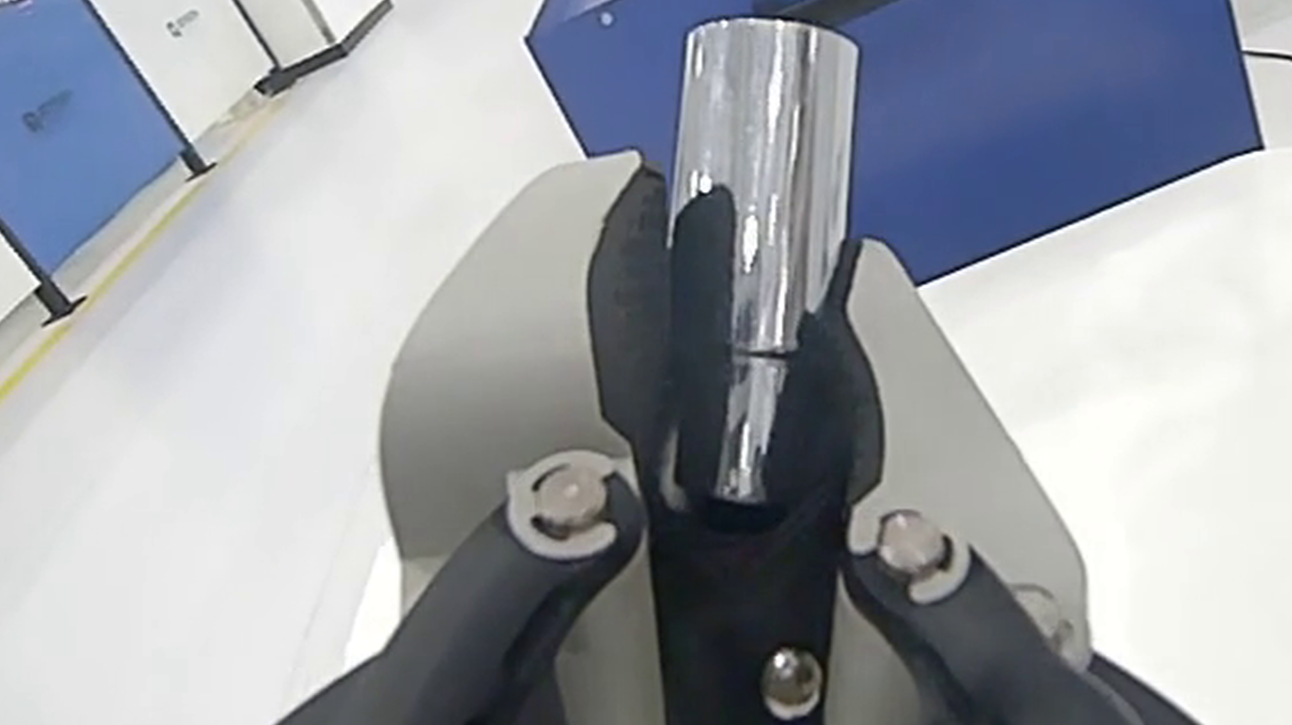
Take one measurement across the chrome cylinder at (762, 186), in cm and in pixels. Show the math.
Physical size ~ 5.0 cm
Opposite edges: (744, 493), (772, 21)
Apparent size = sqrt((772 - 744)**2 + (493 - 21)**2) = 473 px
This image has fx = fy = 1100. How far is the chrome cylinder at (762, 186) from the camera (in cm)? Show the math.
Distance = focal length * physical size / apparent size = 1100 * 5.0 / 473 = 11.6 cm
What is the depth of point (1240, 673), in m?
0.36
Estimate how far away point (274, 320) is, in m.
3.05
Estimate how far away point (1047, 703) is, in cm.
7.8
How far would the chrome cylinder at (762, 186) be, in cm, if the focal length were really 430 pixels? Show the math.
Distance = focal length * physical size / apparent size = 430 * 5.0 / 473 = 4.5 cm
